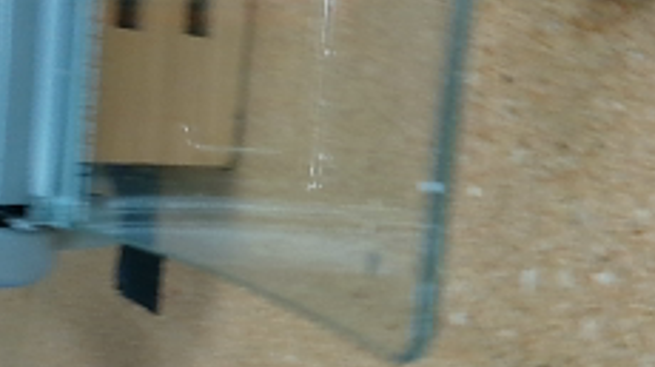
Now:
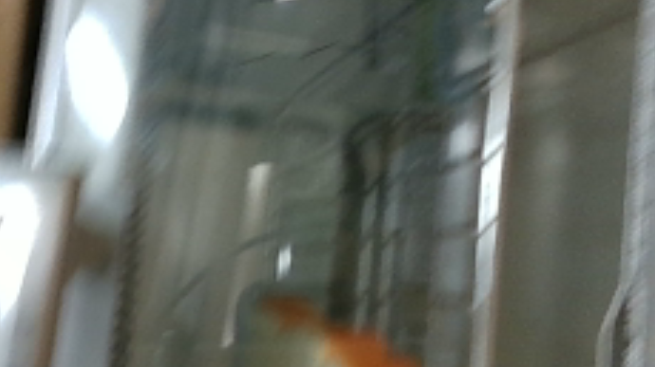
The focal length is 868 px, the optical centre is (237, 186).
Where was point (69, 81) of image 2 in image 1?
out of view
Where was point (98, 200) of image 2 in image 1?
out of view
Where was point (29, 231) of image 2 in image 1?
out of view
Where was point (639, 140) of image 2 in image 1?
out of view
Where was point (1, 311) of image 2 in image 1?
out of view
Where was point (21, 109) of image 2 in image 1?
out of view
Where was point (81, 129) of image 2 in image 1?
out of view
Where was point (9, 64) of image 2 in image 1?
out of view
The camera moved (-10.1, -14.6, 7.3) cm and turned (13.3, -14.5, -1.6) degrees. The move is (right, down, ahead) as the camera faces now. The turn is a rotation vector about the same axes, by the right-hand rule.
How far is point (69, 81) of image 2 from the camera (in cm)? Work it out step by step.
Same point in image 1: out of view, so can't triangulate
Depth by eye: about 22.1 cm
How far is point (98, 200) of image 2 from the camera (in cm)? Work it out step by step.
Same point in image 1: out of view, so can't triangulate
Depth by eye: about 21.7 cm
